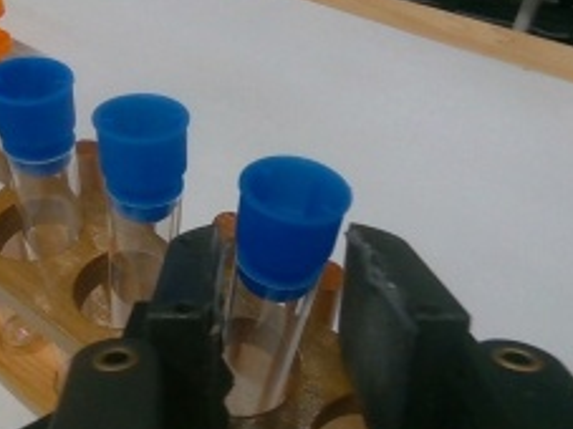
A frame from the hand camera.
Input: Sweeping the blue cap near x=283, y=218 closer to the blue-capped test tube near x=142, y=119: fingers go on which side of the blue cap near x=283, y=218, left or right, in the camera view?
Output: Right.
Input: If a torch held at the camera lights two identical objects, which ends up lit more strongly, the blue-capped test tube or the blue cap near x=283, y=218?
Output: The blue cap.
Input: If you nudge a selection box from the blue-capped test tube to the blue cap near x=283, y=218 on this image using arrow keys, do you press right or left?
Output: Right.
Input: If two balls were rolled at equal speed straight from the camera, one to the blue cap near x=283, y=218 and one to the blue-capped test tube, which object would be hit later, the blue cap near x=283, y=218 or the blue-capped test tube?
Output: The blue-capped test tube.
Input: Treated as a south-up map, would the blue-capped test tube lie to the south of the blue cap near x=283, y=218?
Output: Yes.
